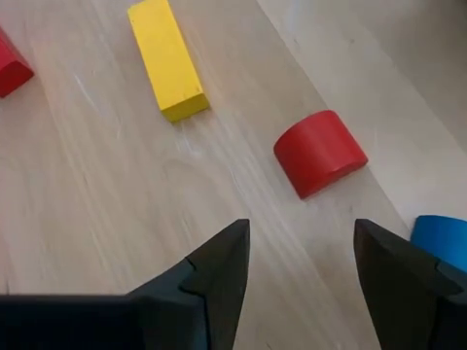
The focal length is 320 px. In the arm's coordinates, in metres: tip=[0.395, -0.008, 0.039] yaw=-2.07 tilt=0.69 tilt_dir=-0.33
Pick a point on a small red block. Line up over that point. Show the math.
Small red block: pixel (319, 154)
Where the gripper would land: (306, 243)
Gap right in the picture ≈ 0.008 m
Gap up in the picture ≈ 0.037 m
Picture right, in the arm's axes = (cos(yaw), sin(yaw)) = (cos(-2.07), sin(-2.07)) = (-0.479, -0.878)
Picture up, in the arm's axes = (-sin(yaw), cos(yaw)) = (0.878, -0.479)
Move = gap right · picture right + gap up · picture up = 0.008 · (-0.479, -0.878) + 0.037 · (0.878, -0.479) = (0.029, -0.025) m
Target = tip + move = (0.395, -0.008) + (0.029, -0.025) = (0.424, -0.033) m
Length of the move = √(0.029² + (-0.025)²) = 0.038 m
Already lined up (within 0.02 m)? 0.038 ≥ 0.02, so no
